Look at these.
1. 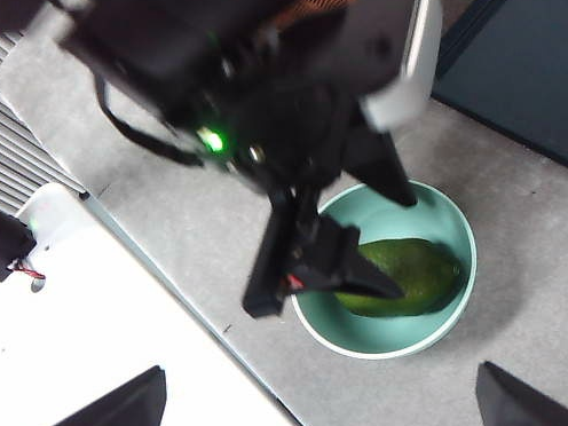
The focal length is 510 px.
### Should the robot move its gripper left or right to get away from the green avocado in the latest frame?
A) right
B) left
B

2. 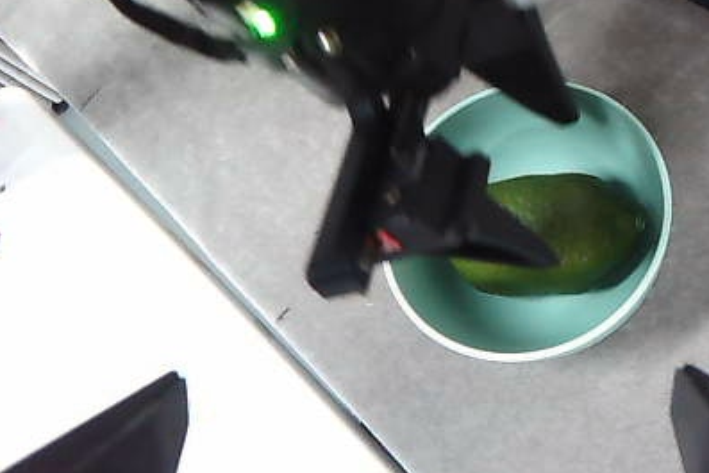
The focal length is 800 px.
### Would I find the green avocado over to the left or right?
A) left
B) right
B

